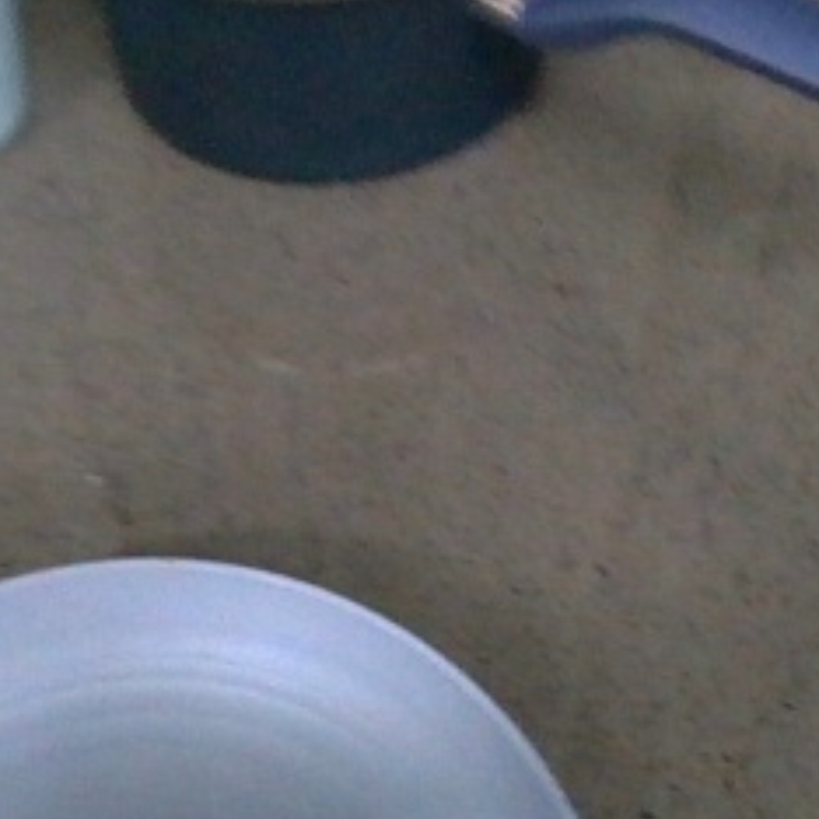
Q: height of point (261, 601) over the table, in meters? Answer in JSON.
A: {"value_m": 0.023}
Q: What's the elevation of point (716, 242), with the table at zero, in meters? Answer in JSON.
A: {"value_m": 0.000}
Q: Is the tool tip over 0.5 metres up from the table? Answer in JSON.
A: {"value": false}
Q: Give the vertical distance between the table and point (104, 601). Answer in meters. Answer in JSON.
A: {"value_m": 0.023}
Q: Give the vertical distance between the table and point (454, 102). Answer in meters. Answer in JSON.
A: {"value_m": 0.029}
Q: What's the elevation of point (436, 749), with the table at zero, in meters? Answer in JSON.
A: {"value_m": 0.016}
